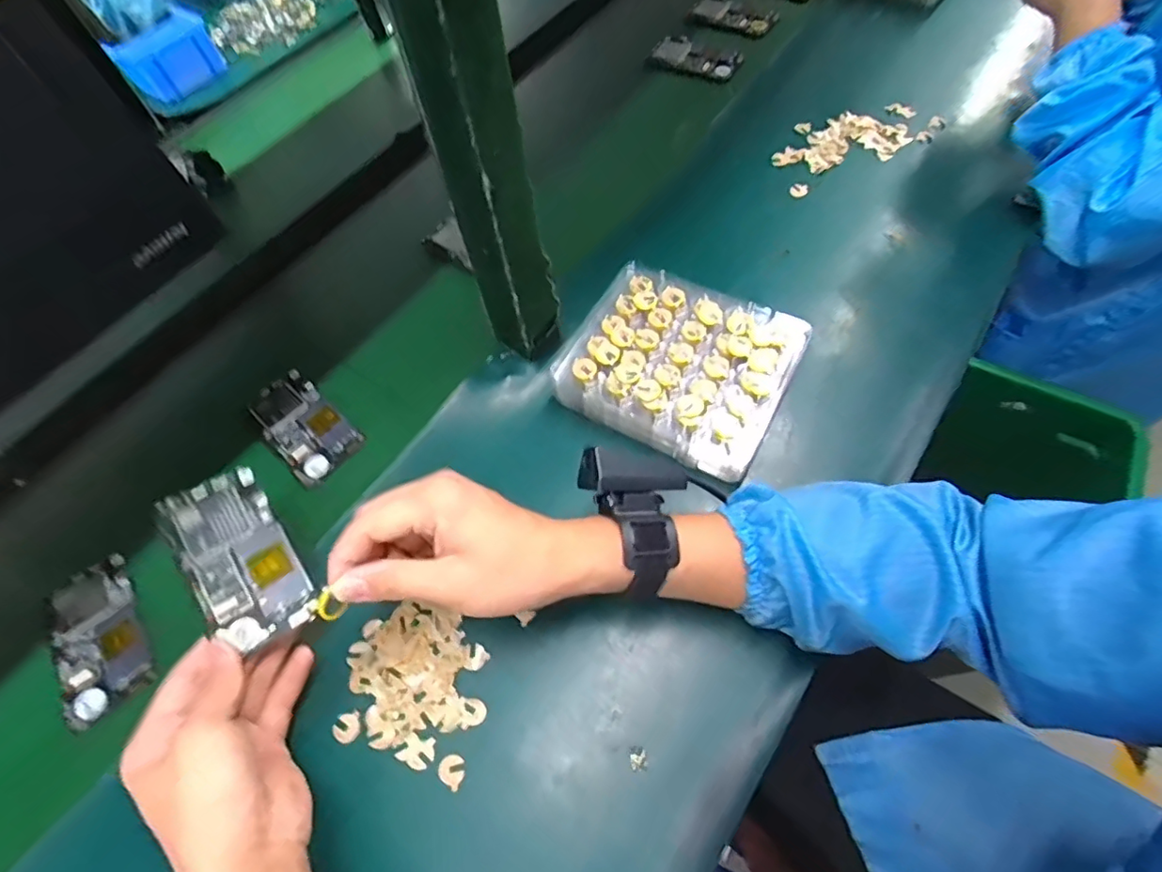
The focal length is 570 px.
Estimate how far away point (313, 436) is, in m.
0.523
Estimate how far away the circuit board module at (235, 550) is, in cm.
39.2
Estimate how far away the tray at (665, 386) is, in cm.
48.4
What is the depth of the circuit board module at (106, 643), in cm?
44.5
